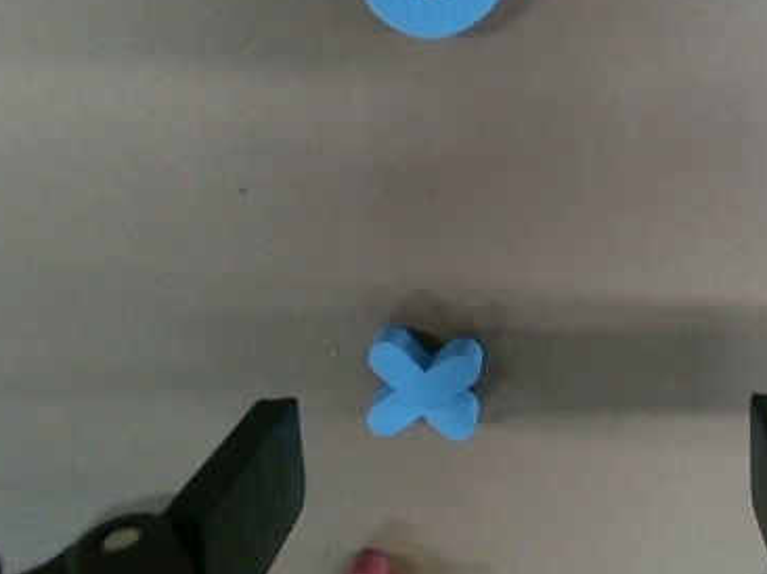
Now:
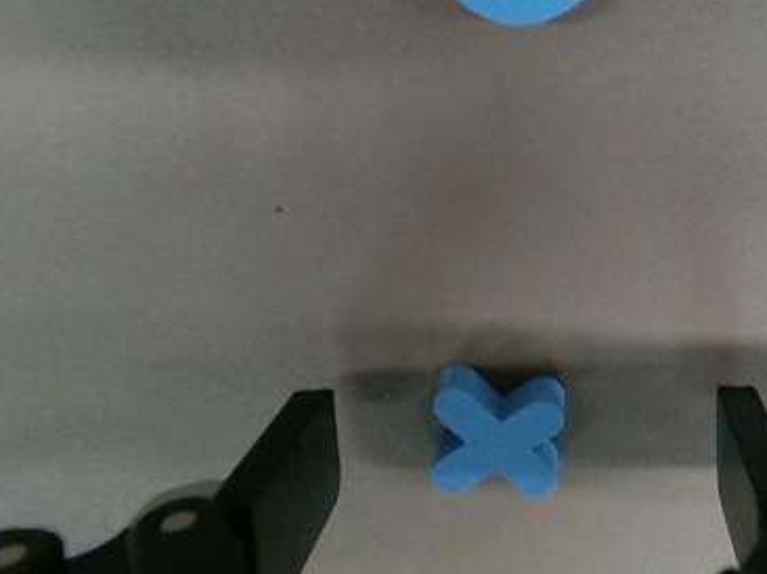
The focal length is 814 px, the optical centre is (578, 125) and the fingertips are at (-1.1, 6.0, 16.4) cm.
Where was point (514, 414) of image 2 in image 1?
[436, 366]
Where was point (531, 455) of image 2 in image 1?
[452, 402]
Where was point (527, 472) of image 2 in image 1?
[449, 417]
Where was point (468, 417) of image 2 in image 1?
[397, 369]
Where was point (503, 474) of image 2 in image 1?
[429, 419]
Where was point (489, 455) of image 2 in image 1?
[416, 402]
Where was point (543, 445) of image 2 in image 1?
[463, 393]
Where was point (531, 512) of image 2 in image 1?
[455, 453]
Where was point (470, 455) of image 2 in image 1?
[400, 402]
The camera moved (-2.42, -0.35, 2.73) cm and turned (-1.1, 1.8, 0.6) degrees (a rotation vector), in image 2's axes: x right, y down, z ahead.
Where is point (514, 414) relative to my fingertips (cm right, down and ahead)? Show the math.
In image 1: (436, 366)
Lens distortion: small
Without the rotation = (436, 366) rotated by (1.1, -1.8, -0.6) degrees = (413, 352)
Parallax in x = 413 - 514 = -101 px
Pixels from centre = 413 - 578 = -165 px
Depth = (focal length · move right - pixels from centre · move ahead) / parallax = (814 · (-2.42) - (-165) · 2.73) / (-101) = (-1969.88 - (-450.45)) / (-101) = -1519.43 / (-101) = 15.0 cm
Right of the camera = (x - centre x) · depth / focal length = (514 - 578) · 15.0 / 814 = -1.2 cm
Down from the camera = (y - centre y) · depth / focal length = (414 - 125) · 15.0 / 814 = 5.3 cm
Offset = (right, down, depth) - fingertips = (-1.2, 5.3, 15.0) - (-1.1, 6.0, 16.4) = (-0.1, -0.7, -1.4) cm
Would the fingertips close on that exact spot? yes
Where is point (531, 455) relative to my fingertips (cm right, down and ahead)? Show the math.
In image 1: (452, 402)
Lens distortion: small
Without the rotation = (452, 402) rotated by (1.1, -1.8, -0.6) degrees = (429, 388)
Parallax in x = 429 - 531 = -102 px
Pixels from centre = 429 - 578 = -149 px
Depth = (focal length · move right - pixels from centre · move ahead) / parallax = (814 · (-2.42) - (-149) · 2.73) / (-102) = (-1969.88 - (-406.77)) / (-102) = -1563.11 / (-102) = 15.3 cm
Right of the camera = (x - centre x) · depth / focal length = (531 - 578) · 15.3 / 814 = -0.9 cm
Down from the camera = (y - centre y) · depth / focal length = (455 - 125) · 15.3 / 814 = 6.2 cm
Offset = (right, down, depth) - fingertips = (-0.9, 6.2, 15.3) - (-1.1, 6.0, 16.4) = (0.2, 0.2, -1.1) cm
Would the fingertips close on that exact spot? yes
